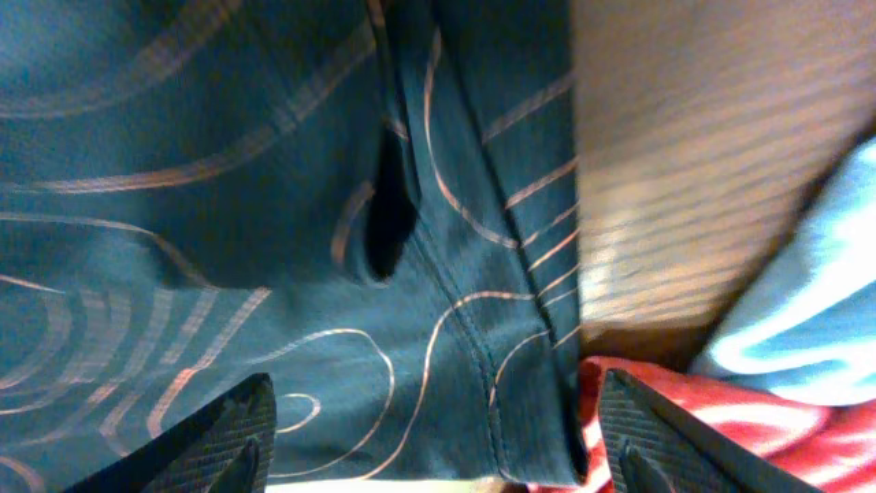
**Question:** In normalised coordinates running from -1 at the right edge to +1 at the left edge, is the dark garment at pixel <288, 163>'s horizontal coordinate positive or negative?
[A] positive
[B] negative
**Answer:** [A]

**Question:** Scanning this image left to right, as in English, would you reach the red garment at pixel <813, 438> after or before the centre?
[A] before
[B] after
**Answer:** [B]

**Question:** If I push the light blue garment at pixel <791, 344> from its right side, will it move away from the centre or toward the centre of the photo?
[A] away from the centre
[B] toward the centre
**Answer:** [B]

